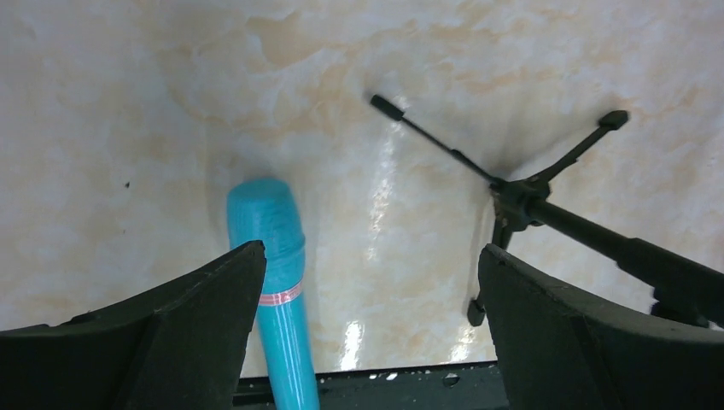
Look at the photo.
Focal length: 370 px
Prompt: Depth to the tripod stand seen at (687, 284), please.
A) 0.587 meters B) 0.158 meters C) 0.082 meters D) 0.305 meters
Response: B

Prompt: Should the TCP slide left or right to align with the tripod stand?
A) right B) left
Response: A

